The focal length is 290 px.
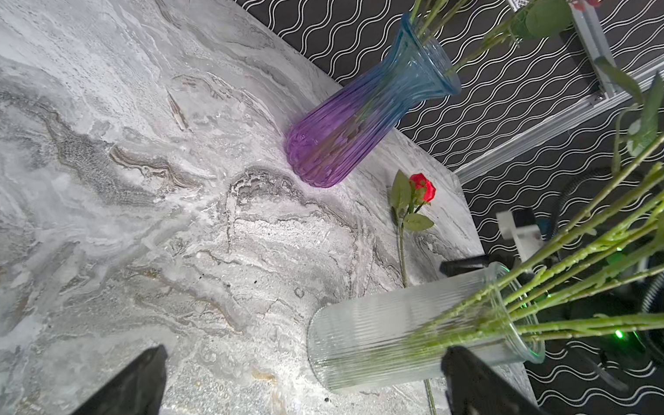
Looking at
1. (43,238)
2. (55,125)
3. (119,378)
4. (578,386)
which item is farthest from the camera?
(578,386)

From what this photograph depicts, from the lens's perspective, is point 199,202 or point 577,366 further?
point 577,366

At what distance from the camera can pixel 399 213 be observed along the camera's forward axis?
1.892ft

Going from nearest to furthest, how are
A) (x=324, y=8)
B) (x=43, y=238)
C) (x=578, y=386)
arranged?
(x=43, y=238), (x=324, y=8), (x=578, y=386)

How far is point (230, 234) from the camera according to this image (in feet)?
1.014

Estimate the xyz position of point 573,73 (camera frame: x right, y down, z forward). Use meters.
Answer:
(0.570, -0.299, 0.739)

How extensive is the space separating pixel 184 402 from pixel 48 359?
9.7 cm

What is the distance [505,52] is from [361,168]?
0.434 meters

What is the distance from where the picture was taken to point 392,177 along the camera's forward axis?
2.107 feet

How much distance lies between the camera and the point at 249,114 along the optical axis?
1.328 ft

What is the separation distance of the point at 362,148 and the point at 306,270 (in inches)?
6.49

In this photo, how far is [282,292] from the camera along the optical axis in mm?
328

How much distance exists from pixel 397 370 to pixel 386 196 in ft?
1.165

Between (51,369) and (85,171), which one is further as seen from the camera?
(85,171)

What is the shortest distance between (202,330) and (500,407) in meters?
0.243

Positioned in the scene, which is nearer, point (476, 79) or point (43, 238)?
point (43, 238)

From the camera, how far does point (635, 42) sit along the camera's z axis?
0.689m

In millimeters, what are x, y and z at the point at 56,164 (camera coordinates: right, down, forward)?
(-227, -33, 220)

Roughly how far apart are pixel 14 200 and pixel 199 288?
14.8cm

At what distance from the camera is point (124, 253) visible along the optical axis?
231mm

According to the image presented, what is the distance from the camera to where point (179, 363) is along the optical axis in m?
0.231

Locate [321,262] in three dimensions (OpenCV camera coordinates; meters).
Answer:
(-0.016, 0.068, 0.389)

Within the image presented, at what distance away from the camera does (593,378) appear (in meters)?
0.654
